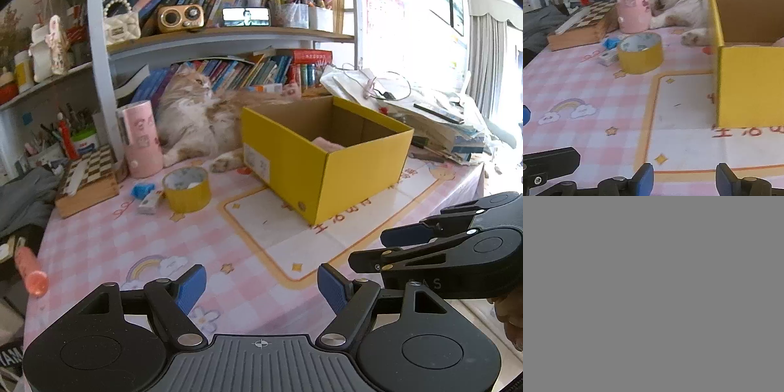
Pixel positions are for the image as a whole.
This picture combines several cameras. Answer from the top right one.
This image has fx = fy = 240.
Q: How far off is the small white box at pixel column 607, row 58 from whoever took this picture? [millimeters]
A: It's about 430 millimeters away.
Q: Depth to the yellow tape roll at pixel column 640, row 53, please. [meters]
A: The yellow tape roll at pixel column 640, row 53 sits about 0.384 meters away.
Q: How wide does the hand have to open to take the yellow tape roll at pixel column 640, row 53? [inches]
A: Close to 3.2 inches.
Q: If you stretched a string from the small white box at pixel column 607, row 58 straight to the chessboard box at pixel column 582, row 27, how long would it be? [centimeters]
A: Close to 16.4 centimeters.
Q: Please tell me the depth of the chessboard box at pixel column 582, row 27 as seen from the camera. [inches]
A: About 20.1 inches from the camera.
